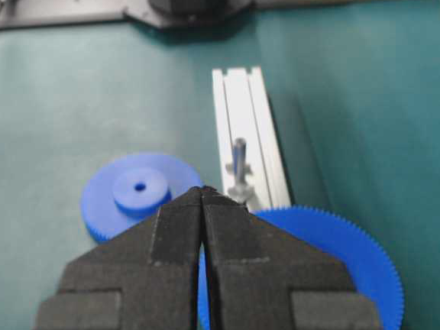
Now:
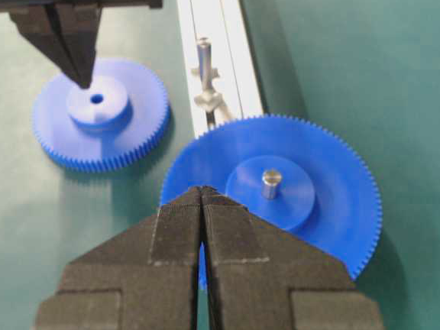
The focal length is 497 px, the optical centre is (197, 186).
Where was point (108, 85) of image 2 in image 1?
[151, 175]
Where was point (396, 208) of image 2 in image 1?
[417, 301]
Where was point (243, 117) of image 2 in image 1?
[273, 207]
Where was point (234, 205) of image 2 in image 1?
on the gripper
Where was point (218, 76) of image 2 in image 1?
[250, 172]
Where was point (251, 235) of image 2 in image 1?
on the gripper
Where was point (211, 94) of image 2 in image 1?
[244, 187]
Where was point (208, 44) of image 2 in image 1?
[243, 144]
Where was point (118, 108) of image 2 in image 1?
[158, 195]
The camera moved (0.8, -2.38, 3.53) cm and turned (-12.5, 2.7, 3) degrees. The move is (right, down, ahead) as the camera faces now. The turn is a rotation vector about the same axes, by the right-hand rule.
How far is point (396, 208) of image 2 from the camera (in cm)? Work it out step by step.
In image 1: (417, 301)
Lens distortion: small
Without the rotation = (417, 301) rotated by (12.5, -2.7, -3) degrees = (387, 179)
Disparity in y = 179 - 208 = -29 px
Pixels from centre = 179 - 186 = -7 px
Depth = (focal length * move down - pixels from centre * move ahead) / disparity = (497 * (-2.38) - (-7) * 3.53) / (-29) = (-1182.86 - (-24.71)) / (-29) = -1158.15 / (-29) = 39.9 cm
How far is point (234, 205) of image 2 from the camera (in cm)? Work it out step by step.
In image 1: it moves with the camera, so can't triangulate
Depth by eye ~ 13.0 cm
